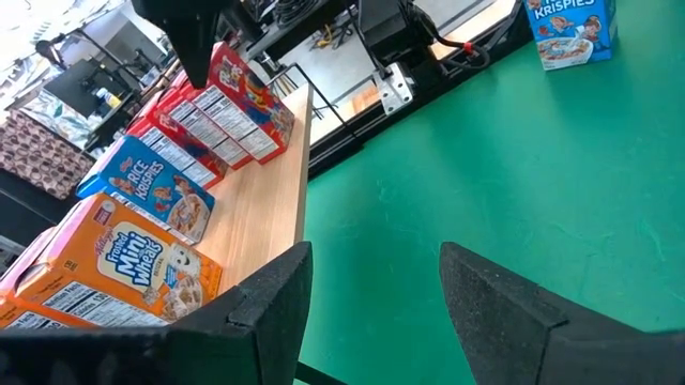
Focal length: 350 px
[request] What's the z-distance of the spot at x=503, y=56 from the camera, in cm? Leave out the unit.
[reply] 51.4
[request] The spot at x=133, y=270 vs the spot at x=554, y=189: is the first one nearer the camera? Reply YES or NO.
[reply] YES.
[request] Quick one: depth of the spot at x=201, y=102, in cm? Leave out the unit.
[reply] 35.9
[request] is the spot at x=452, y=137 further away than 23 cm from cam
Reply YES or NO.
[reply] YES.
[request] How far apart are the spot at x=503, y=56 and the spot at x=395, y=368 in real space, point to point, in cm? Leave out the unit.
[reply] 45.7
